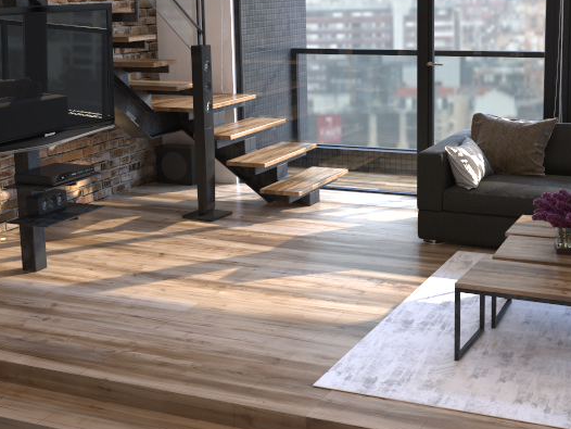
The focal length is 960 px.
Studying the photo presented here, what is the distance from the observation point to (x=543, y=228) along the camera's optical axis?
491 centimetres

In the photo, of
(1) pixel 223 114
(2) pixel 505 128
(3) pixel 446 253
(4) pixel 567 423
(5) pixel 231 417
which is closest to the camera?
(4) pixel 567 423

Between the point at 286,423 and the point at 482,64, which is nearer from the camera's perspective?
the point at 286,423

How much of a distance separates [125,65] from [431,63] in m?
2.21

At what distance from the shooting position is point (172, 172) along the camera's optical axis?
793 centimetres

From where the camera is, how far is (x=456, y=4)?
6851 mm

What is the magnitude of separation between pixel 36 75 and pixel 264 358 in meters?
2.13

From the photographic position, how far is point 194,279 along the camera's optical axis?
213 inches

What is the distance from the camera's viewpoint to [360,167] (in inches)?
294

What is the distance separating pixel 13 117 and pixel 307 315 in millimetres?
1887

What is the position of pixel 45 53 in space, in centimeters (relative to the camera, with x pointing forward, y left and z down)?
(530, 132, -88)

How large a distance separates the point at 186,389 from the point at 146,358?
40 cm

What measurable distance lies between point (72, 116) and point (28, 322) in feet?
4.35

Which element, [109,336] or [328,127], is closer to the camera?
[109,336]

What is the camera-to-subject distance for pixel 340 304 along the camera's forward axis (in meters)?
4.94

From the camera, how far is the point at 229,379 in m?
4.07

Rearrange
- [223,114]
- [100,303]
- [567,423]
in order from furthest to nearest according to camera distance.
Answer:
[223,114] → [100,303] → [567,423]

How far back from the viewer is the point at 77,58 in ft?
18.2

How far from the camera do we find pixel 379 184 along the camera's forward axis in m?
7.42

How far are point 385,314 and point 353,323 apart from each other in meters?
0.20

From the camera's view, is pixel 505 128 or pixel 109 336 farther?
pixel 505 128

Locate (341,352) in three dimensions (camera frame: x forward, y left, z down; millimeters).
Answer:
(4317, -250, 611)

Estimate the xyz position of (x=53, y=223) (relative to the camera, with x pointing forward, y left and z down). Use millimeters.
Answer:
(5317, 1262, 44)
